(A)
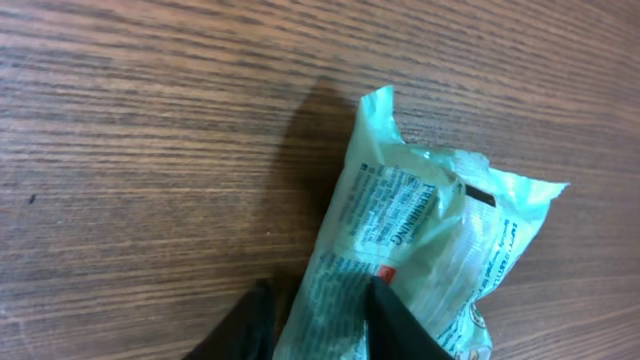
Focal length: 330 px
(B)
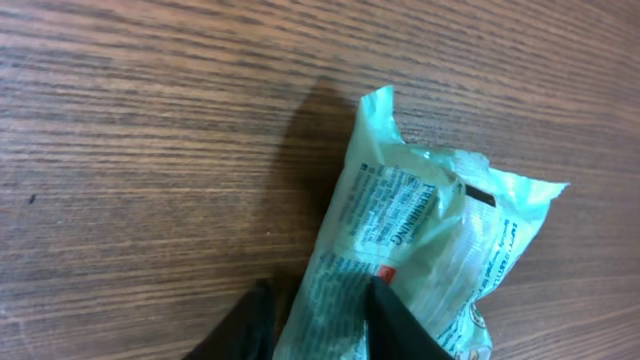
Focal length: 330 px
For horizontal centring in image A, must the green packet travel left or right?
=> left
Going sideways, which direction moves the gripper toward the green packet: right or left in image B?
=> right
